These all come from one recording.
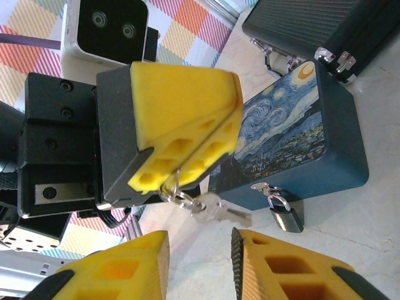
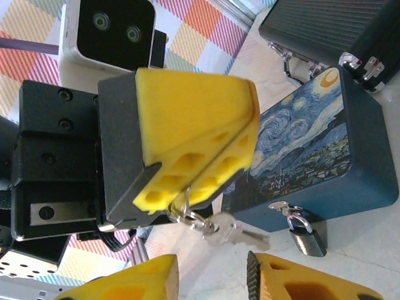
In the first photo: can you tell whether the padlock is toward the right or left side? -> Right.
